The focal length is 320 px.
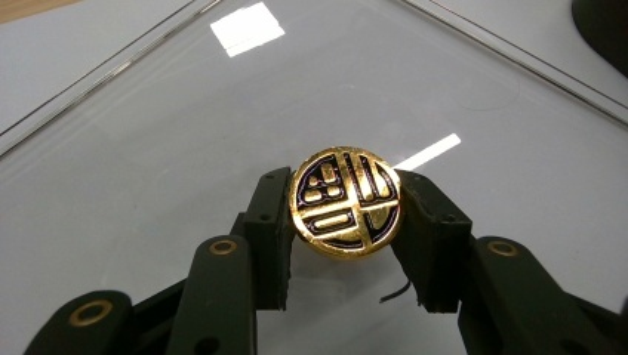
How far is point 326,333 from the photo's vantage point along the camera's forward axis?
11.2cm

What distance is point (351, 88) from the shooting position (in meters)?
0.15

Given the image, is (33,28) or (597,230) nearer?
(597,230)

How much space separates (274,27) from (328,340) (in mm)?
149

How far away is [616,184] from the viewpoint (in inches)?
5.42

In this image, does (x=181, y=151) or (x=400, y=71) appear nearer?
(x=181, y=151)

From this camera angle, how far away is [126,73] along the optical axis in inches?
6.02

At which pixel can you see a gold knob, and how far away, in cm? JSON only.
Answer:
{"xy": [345, 201], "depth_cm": 8.5}

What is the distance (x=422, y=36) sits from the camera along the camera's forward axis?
0.17 m

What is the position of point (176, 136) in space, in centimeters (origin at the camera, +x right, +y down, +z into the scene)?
(-6.0, -1.8, 14.0)

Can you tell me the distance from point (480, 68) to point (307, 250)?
0.410 feet

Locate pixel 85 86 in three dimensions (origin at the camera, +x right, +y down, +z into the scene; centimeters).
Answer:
(-10.7, -4.3, 14.9)

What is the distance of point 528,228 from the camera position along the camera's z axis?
0.13 metres

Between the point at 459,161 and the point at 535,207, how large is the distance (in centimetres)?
3.5

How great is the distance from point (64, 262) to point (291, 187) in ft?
0.32

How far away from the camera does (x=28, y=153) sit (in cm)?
13.5

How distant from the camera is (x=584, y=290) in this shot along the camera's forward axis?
0.393ft

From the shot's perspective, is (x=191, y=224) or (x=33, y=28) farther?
(x=33, y=28)
